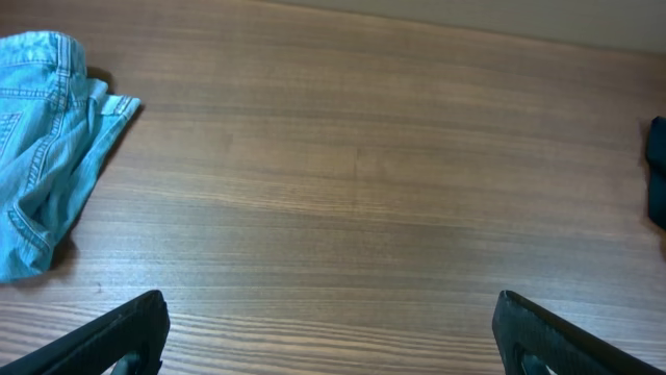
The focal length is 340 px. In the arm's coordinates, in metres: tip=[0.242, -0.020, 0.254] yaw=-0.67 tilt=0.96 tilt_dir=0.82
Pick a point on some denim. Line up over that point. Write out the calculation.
Denim: pixel (63, 120)
Going straight down, the gripper lands at: (300, 352)
Offset right in the image ≈ -0.285 m
Offset up in the image ≈ 0.234 m
Image right, in the arm's axes = (cos(yaw), sin(yaw)) = (cos(-0.67), sin(-0.67)) = (0.784, -0.621)
Image up, in the arm's axes = (-sin(yaw), cos(yaw)) = (0.621, 0.784)
Move = offset right × image right + offset up × image up = -0.285 × (0.784, -0.621) + 0.234 × (0.621, 0.784) = (-0.078, 0.360) m
Target = tip + move = (0.242, -0.020) + (-0.078, 0.360) = (0.164, 0.340) m
Distance to move = √((-0.078)² + 0.360²) = 0.368 m
Lined up already (within 0.02 m)? 0.368 ≥ 0.02, so no
